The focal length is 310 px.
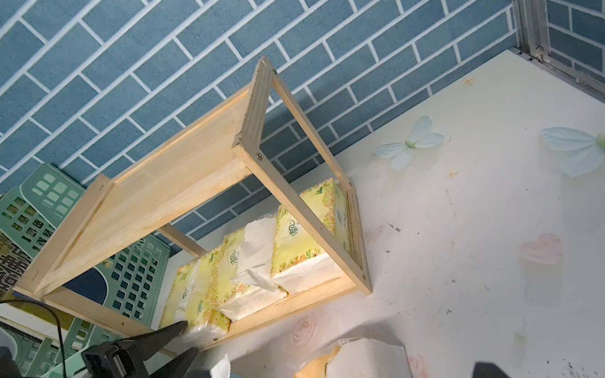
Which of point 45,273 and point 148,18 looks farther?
point 148,18

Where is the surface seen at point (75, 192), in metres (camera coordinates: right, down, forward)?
(-0.416, 0.008, 0.623)

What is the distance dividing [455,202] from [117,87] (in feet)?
1.785

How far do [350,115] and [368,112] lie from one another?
35 millimetres

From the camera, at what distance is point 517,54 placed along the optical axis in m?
0.499

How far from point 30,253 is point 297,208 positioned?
55.5 centimetres

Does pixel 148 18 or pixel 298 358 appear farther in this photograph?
pixel 148 18

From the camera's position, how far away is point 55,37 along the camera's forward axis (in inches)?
19.47

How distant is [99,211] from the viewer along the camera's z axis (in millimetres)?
427

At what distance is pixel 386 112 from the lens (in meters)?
0.584

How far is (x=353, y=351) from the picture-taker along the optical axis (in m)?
0.283

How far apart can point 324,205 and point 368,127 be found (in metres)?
0.258

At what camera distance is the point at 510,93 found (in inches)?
17.28

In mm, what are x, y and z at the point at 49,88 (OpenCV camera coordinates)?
(-392, -145, 537)

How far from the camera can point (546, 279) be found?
0.870 feet

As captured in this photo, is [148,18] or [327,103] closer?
[148,18]

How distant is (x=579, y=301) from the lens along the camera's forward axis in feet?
0.791
